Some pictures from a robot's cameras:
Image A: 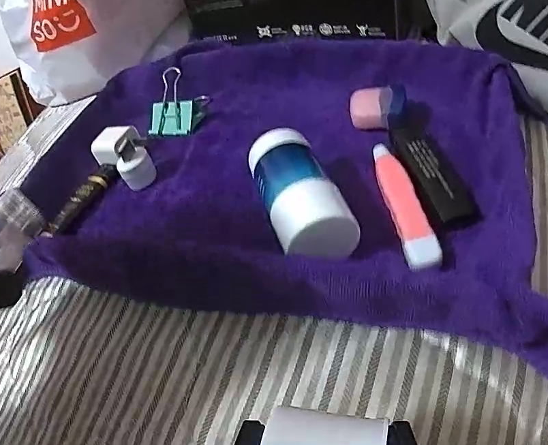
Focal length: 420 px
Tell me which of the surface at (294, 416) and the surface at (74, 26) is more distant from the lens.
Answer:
The surface at (74, 26)
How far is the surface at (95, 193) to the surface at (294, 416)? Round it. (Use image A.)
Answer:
10 inches
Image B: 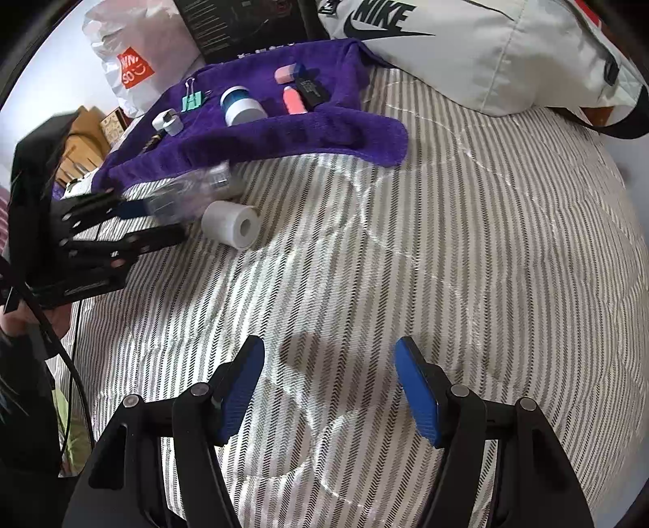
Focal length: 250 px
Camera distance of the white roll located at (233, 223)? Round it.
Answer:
6 inches
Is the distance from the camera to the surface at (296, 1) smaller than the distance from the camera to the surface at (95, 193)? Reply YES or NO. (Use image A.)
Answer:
NO
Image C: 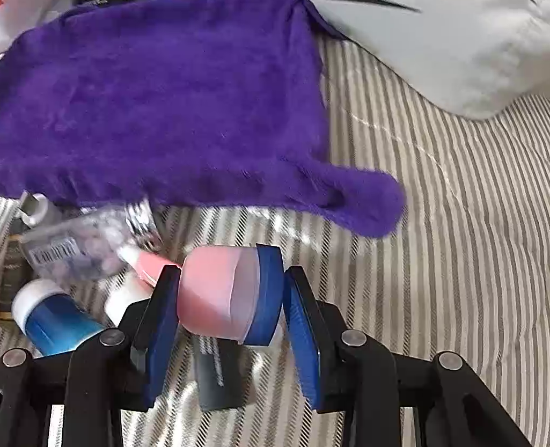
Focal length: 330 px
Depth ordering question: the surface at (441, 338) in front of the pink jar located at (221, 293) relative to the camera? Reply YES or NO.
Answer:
NO
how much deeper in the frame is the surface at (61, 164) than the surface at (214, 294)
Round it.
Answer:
2 inches
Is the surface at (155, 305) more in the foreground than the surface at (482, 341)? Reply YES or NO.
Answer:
YES
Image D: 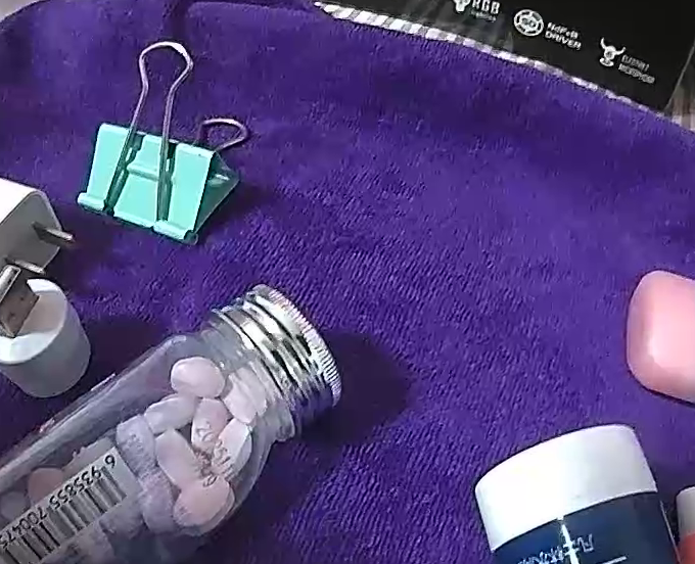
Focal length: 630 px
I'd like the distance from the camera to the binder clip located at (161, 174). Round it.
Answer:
7 inches
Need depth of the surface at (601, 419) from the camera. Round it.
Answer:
6 inches
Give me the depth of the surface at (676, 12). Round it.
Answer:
8 inches
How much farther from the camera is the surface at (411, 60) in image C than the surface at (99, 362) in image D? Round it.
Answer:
3 inches
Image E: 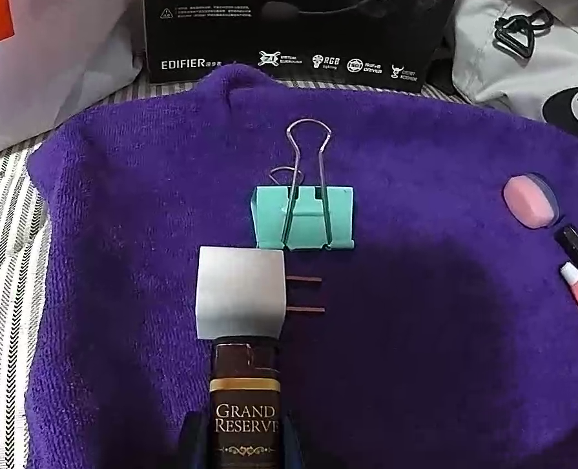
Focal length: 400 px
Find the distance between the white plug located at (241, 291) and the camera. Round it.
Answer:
5 inches
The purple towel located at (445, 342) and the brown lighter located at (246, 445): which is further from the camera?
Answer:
The purple towel
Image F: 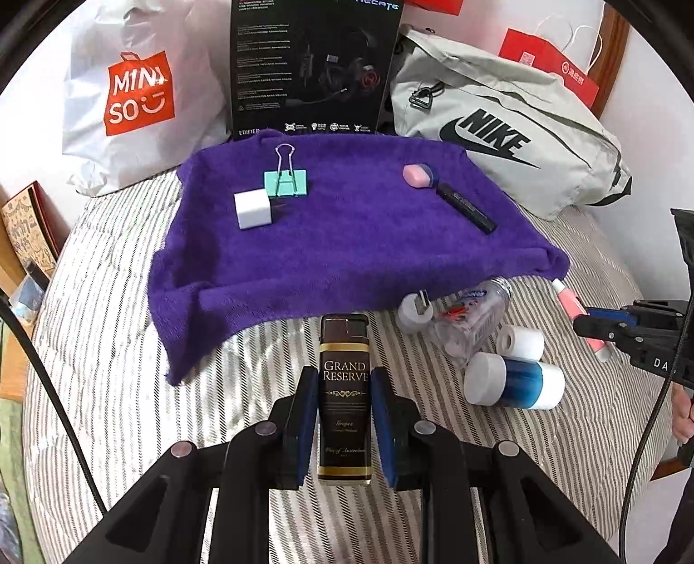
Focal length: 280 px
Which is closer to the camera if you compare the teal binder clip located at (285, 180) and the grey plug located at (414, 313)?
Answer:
The grey plug
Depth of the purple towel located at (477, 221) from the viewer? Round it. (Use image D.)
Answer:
7 inches
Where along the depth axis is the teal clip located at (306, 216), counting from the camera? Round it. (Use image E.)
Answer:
6 inches
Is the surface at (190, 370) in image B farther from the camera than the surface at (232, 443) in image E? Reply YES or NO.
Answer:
YES
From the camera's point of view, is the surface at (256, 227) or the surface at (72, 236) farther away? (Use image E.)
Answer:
The surface at (256, 227)
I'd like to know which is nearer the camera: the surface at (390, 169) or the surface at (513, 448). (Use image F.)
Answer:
The surface at (513, 448)
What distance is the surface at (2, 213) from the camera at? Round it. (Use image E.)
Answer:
7 inches
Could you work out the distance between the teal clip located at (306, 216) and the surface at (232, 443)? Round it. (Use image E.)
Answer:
4 inches
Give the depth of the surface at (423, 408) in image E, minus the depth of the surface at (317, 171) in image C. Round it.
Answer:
-1 inch
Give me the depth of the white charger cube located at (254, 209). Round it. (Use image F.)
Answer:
9 inches
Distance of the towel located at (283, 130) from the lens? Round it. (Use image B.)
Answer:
6 inches
